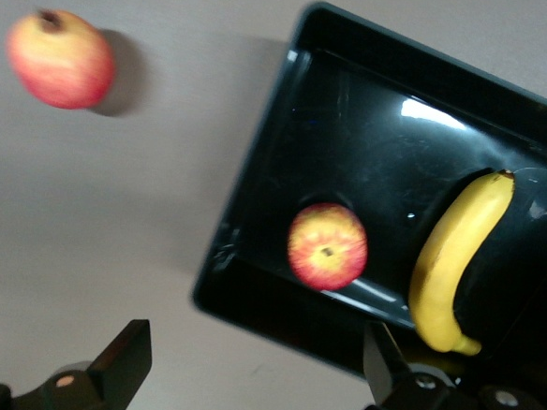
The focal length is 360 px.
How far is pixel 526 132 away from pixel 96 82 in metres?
0.372

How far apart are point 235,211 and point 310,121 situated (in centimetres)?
11.1

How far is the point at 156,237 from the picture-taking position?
0.388m

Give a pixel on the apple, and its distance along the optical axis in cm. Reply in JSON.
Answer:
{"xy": [326, 246], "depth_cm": 29.8}

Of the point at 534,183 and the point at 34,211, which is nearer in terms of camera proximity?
the point at 534,183

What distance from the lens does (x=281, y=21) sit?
1.063 ft

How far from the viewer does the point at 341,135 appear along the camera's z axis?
342mm

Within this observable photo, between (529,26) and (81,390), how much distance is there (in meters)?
0.398

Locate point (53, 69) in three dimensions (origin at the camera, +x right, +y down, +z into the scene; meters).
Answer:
(-0.172, -0.106, 0.285)

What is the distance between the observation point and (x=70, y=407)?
91mm

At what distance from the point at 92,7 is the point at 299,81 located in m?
0.205

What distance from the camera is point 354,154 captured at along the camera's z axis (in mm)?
345

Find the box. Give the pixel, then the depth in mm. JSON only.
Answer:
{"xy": [259, 190], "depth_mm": 364}

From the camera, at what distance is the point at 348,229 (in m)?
0.296

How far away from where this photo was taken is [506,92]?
23.5cm

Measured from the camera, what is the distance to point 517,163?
0.331 metres

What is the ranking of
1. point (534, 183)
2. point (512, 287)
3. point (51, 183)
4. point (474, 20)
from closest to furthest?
point (474, 20) → point (534, 183) → point (512, 287) → point (51, 183)

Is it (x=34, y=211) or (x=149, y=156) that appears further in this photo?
(x=34, y=211)

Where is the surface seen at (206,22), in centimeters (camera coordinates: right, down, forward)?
(-6.1, -16.7, 33.1)
